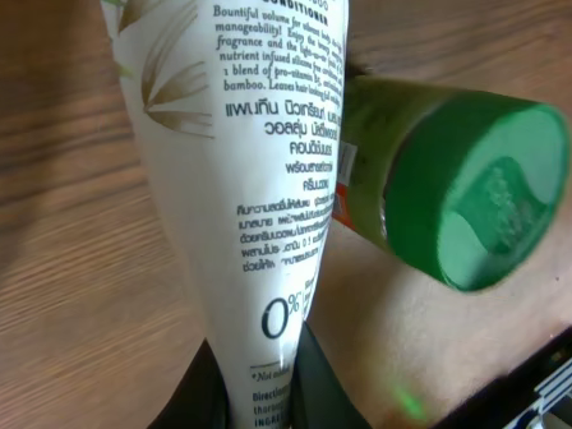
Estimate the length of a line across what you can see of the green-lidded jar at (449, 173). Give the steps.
Physical span: about 6.6 cm
Endpoints: (435, 277), (462, 89)
Span in the image = sqrt((462 - 435)^2 + (277 - 89)^2) = 190 px
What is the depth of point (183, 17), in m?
0.06
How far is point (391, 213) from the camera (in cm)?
14.3
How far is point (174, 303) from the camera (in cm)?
18.7
